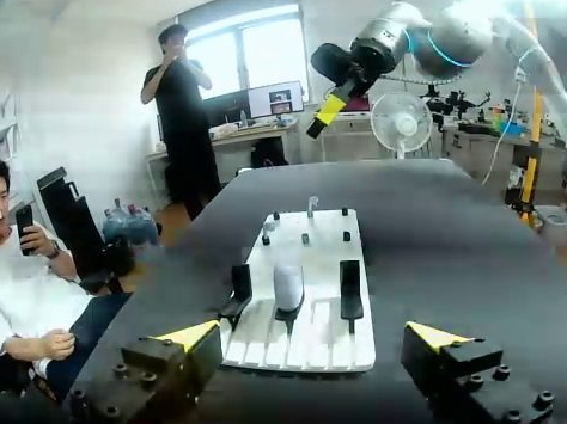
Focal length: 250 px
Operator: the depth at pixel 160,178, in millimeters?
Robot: Looks like 2982 millimeters.
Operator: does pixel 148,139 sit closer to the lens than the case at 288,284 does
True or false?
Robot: false
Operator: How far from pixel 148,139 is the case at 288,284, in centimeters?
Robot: 318.7 centimeters
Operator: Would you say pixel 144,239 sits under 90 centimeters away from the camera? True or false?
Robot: false
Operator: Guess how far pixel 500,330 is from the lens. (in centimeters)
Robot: About 15.8 centimeters from the camera.
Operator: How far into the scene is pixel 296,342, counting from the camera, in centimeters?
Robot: It's 21.0 centimeters away.
